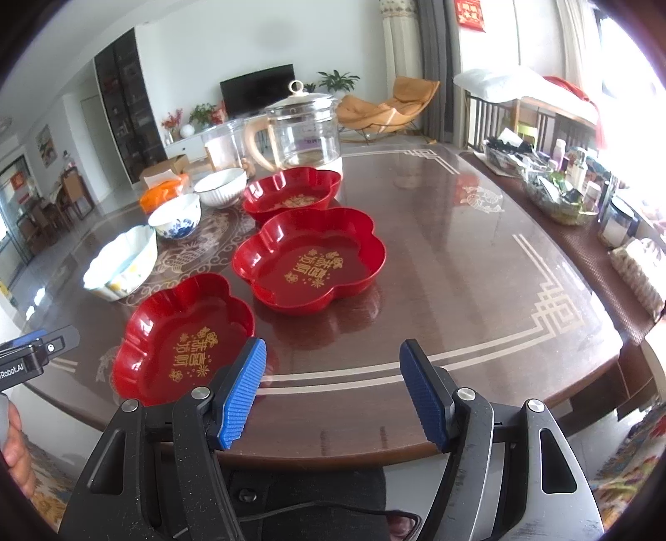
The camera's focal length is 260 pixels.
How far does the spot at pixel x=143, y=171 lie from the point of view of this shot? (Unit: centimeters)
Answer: The depth is 239.6 cm.
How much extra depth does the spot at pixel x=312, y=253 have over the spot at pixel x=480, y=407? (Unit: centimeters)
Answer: Looks like 27.2 cm.
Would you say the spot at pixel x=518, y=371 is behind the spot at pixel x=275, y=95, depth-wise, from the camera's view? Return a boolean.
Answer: false
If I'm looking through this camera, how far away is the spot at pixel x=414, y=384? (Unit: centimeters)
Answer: Looks like 9.1 cm.
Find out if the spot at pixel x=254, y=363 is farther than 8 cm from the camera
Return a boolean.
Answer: true
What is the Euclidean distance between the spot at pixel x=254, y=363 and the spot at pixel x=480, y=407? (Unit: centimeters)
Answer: About 8.6 cm.
